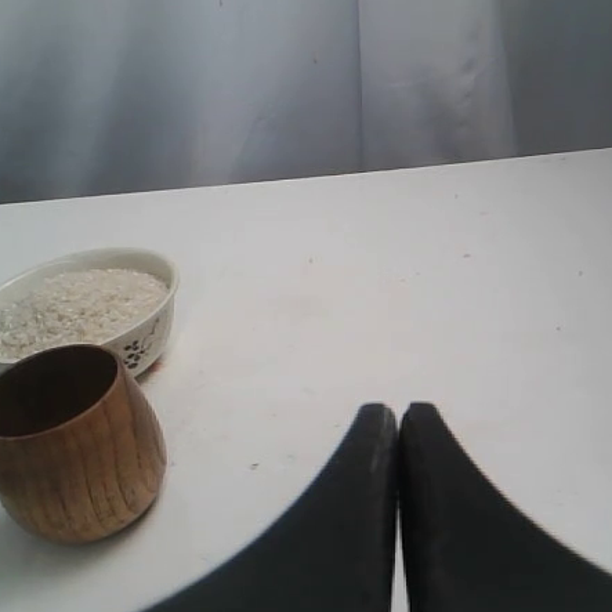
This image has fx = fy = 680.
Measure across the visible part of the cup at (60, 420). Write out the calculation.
True span ≈ 9.3 cm
Edge pixels: (31, 357), (111, 533)
Span in the image = sqrt((111 - 31)^2 + (533 - 357)^2) = 193 px
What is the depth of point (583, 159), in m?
0.660
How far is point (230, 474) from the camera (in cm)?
36.1
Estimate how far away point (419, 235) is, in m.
0.562
